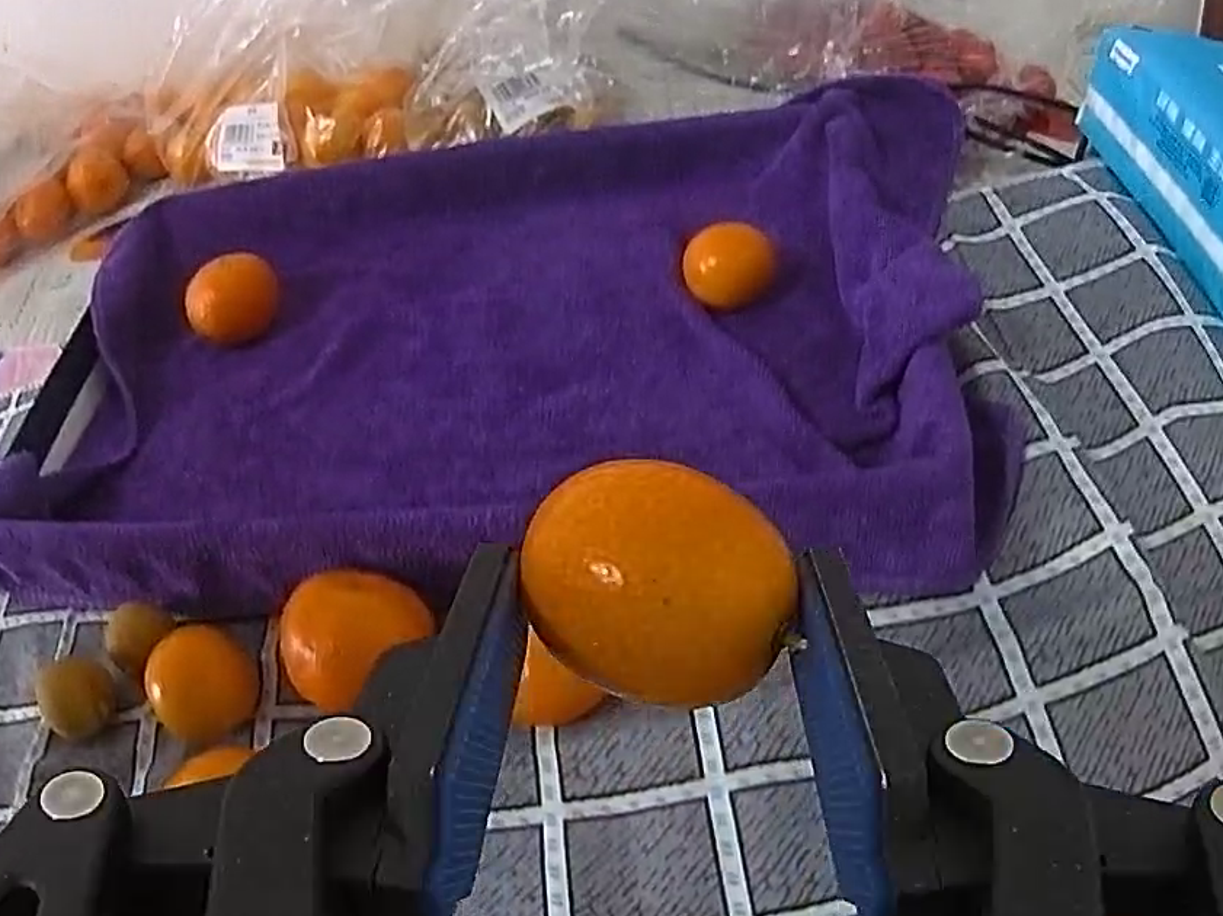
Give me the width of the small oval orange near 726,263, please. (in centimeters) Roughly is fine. Probably around 3 cm.
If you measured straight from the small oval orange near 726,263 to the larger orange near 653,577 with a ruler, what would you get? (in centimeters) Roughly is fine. That's roughly 22 cm.
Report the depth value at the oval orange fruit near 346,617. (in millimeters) 214 mm.
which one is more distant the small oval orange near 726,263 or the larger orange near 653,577 The small oval orange, by depth.
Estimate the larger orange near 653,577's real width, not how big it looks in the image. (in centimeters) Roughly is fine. About 3 cm, judging by the image.
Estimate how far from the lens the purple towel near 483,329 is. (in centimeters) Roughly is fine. Somewhere near 34 cm.
